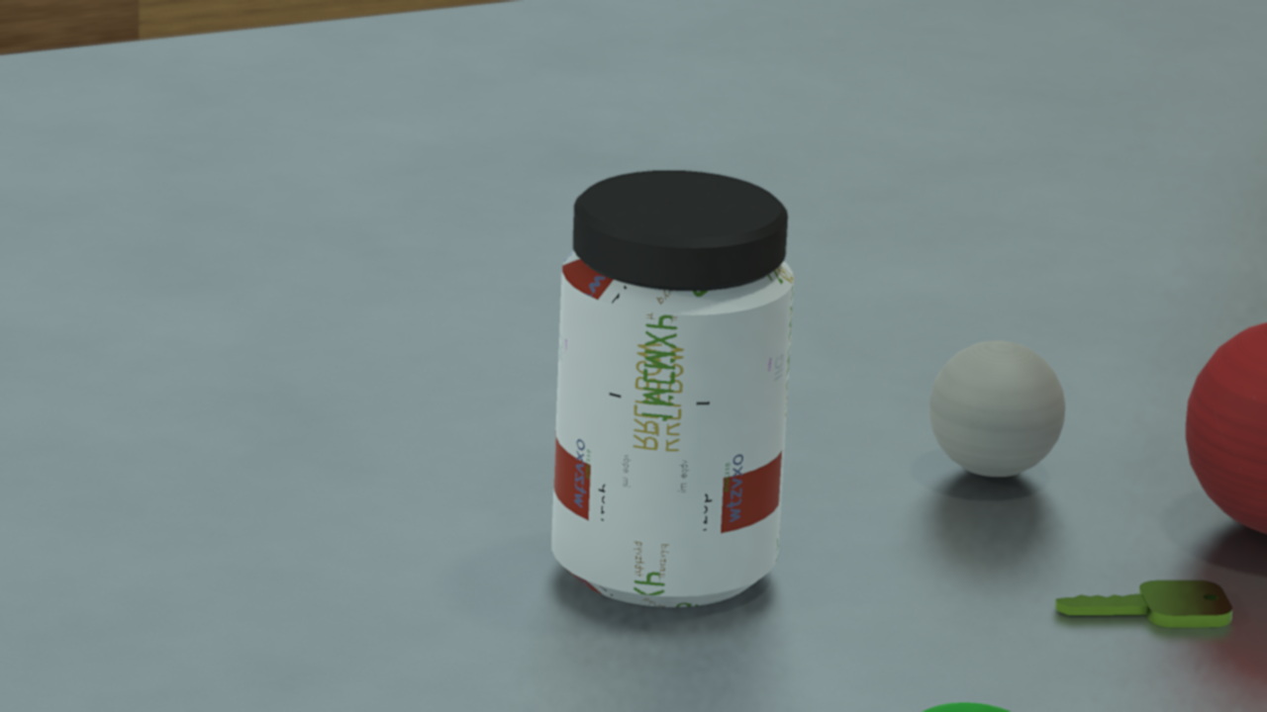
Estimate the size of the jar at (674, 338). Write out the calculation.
True size ≈ 11.9 cm
Edge pixels: (665, 606), (681, 170)
Size in the image = √((681 - 665)² + (606 - 170)²) = 436 px
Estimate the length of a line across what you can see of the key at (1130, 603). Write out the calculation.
True size ≈ 4.8 cm
Edge pixels: (1055, 603), (1229, 603)
Size in the image = 1229 - 1055 = 174 px
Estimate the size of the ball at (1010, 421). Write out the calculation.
True size ≈ 3.9 cm
Edge pixels: (949, 360), (1045, 456)
Size in the image = √((1045 - 949)² + (456 - 360)²) = 136 px
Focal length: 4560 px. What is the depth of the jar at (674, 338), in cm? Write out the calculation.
Depth = focal length × true size / size in the image = 4560 × 11.9 / 436 = 124.5 cm
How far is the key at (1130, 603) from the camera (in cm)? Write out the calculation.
Depth = focal length × true size / size in the image = 4560 × 4.8 / 174 = 125.8 cm
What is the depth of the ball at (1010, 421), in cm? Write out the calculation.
Depth = focal length × true size / size in the image = 4560 × 3.9 / 136 = 130.8 cm
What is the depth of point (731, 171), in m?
1.575
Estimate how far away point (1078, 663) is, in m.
1.219
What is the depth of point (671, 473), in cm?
122.0
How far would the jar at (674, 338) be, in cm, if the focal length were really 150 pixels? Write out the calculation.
Depth = focal length × true size / size in the image = 150 × 11.9 / 436 = 4.1 cm
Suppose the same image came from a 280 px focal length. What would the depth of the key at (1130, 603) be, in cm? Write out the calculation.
Depth = focal length × true size / size in the image = 280 × 4.8 / 174 = 7.7 cm
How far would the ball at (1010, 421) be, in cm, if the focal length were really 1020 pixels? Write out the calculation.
Depth = focal length × true size / size in the image = 1020 × 3.9 / 136 = 29.2 cm
